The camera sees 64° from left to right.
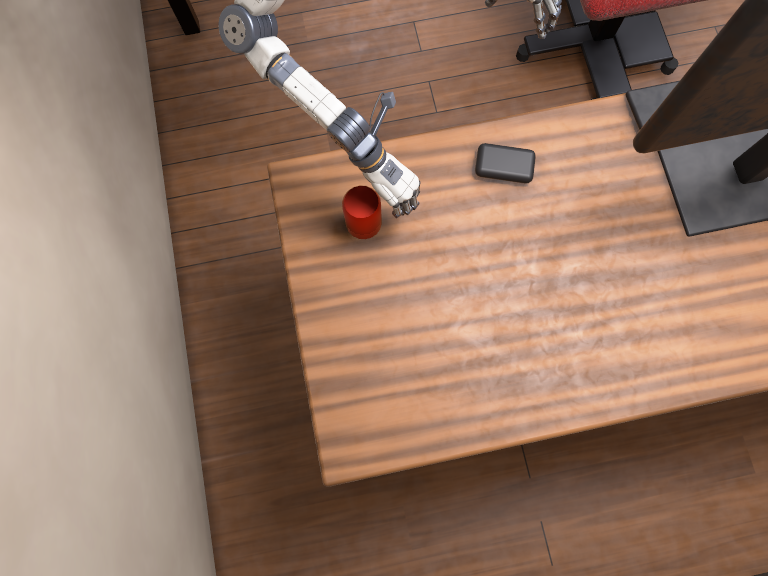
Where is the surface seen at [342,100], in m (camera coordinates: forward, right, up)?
(2.256, -0.152, 0.686)

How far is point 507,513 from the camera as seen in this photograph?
6.262 ft

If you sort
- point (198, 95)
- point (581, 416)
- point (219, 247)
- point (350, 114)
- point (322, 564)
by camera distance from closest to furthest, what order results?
point (350, 114), point (581, 416), point (322, 564), point (219, 247), point (198, 95)

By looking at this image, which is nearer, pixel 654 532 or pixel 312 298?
pixel 312 298

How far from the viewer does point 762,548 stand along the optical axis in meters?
1.878

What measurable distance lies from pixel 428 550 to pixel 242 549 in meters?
0.570

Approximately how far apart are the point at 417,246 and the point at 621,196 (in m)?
0.469

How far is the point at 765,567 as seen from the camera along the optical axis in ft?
6.120

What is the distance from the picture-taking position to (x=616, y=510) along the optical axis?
190.8 cm

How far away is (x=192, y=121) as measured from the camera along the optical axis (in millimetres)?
2240

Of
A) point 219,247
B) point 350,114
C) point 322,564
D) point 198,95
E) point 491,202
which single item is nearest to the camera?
point 350,114

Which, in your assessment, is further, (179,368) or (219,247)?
(219,247)

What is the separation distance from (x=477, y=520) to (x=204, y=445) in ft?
2.922

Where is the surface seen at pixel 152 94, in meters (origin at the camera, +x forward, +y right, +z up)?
(2.268, -0.852, 0.712)

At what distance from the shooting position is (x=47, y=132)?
135.0 cm

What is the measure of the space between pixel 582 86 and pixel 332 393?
1.611 metres

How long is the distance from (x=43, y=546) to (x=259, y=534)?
954 millimetres

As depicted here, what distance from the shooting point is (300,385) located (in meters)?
2.008

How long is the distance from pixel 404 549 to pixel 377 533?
95mm

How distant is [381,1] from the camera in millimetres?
2355

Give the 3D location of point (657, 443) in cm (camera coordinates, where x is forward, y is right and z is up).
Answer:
(195.5, 86.8, -49.3)

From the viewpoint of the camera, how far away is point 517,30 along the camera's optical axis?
2320mm

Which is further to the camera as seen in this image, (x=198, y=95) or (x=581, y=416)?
(x=198, y=95)
